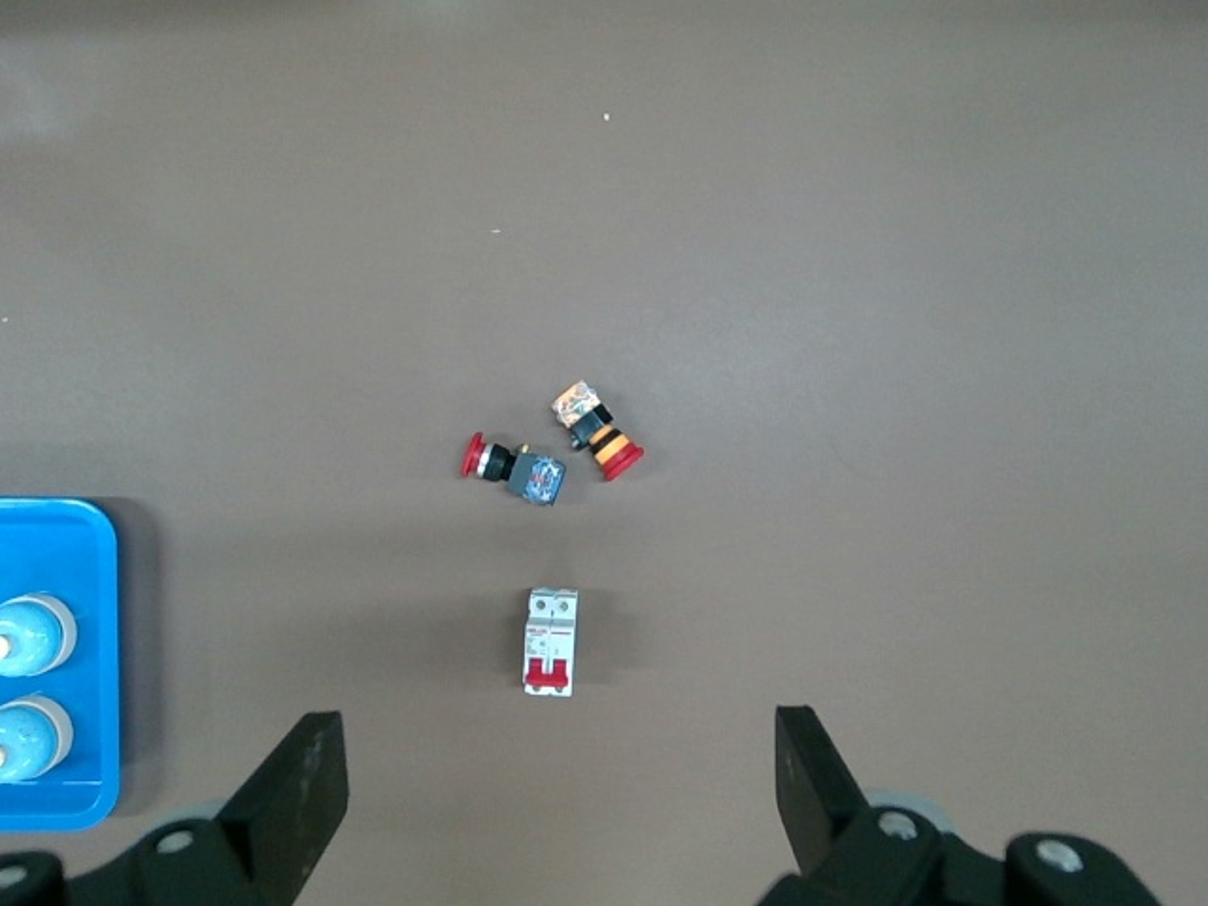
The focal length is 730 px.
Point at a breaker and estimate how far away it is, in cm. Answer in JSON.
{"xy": [552, 642], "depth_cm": 53.5}
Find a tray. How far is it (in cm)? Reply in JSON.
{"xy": [76, 661], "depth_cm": 59.2}
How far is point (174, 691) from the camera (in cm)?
59.8
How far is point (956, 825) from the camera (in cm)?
60.8
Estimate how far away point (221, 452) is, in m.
0.591
